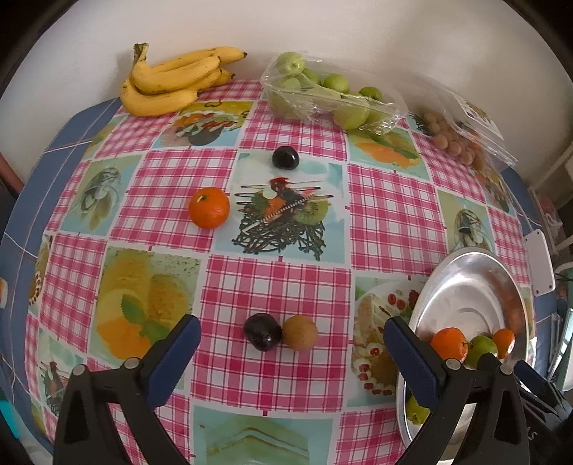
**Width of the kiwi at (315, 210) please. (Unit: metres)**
The kiwi at (315, 210): about 0.030 m.

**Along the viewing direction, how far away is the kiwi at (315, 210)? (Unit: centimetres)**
Close to 20.5 cm.

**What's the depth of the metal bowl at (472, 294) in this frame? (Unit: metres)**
Depth: 0.185 m.

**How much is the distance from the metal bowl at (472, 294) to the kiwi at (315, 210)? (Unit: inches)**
Roughly 8.2 in.

